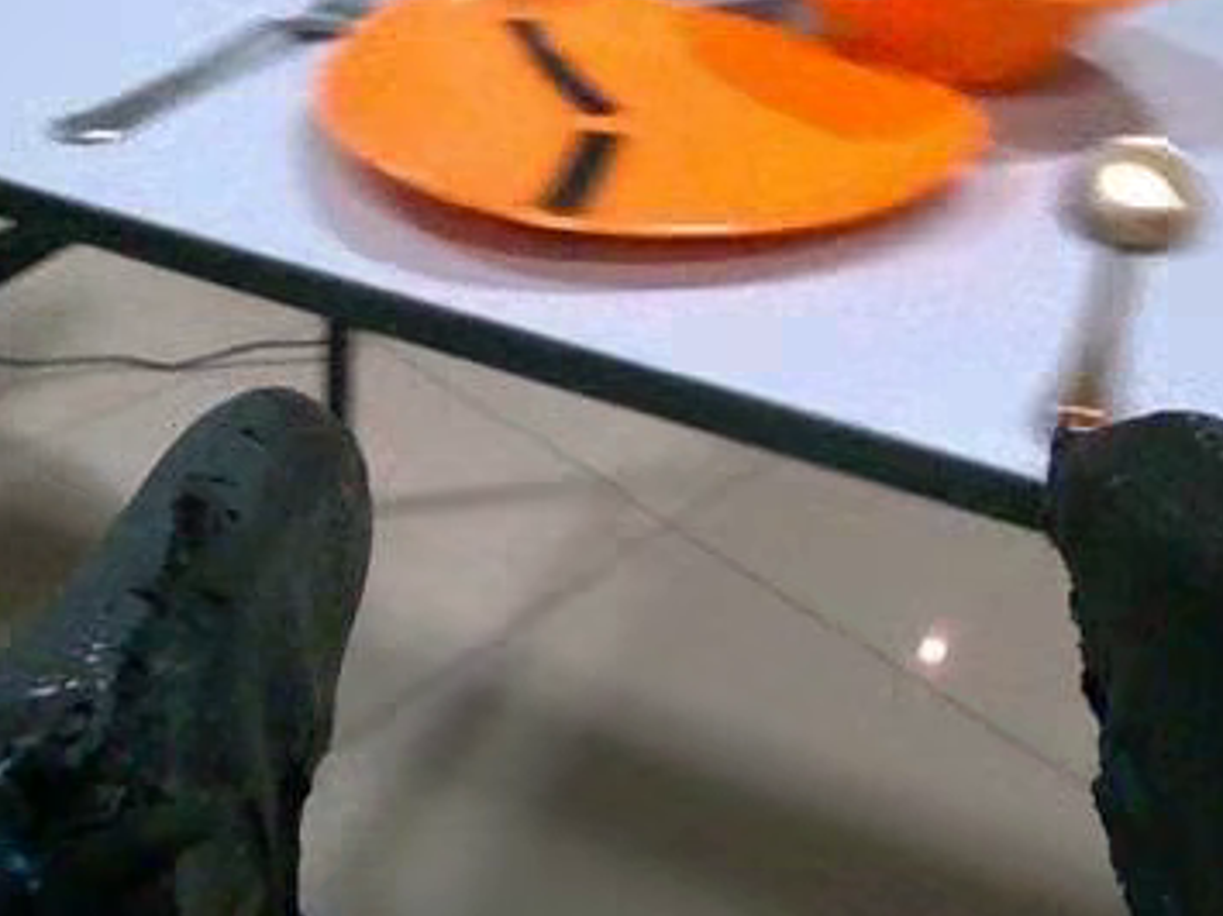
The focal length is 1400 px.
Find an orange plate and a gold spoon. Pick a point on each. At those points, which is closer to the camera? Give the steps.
Orange plate: pixel (552, 105), depth: about 49.5 cm
Gold spoon: pixel (1135, 201), depth: about 43.5 cm
Depths: 43.5 < 49.5
Closer to the camera: gold spoon
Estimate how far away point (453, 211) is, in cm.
43.4
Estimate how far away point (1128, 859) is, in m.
0.088
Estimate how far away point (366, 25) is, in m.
0.515
